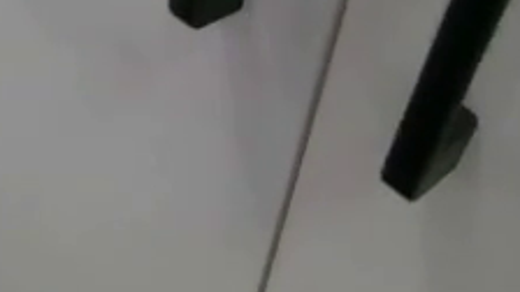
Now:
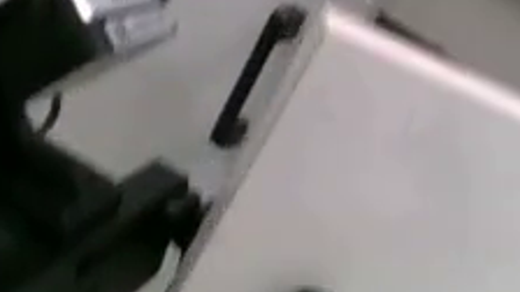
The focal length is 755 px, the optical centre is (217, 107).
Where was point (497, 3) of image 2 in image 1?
out of view
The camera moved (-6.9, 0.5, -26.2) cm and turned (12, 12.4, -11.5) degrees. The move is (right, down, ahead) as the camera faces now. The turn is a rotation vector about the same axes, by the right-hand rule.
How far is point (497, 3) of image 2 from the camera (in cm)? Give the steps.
Same point in image 1: out of view, so can't triangulate
Depth by eye ≈ 37.9 cm
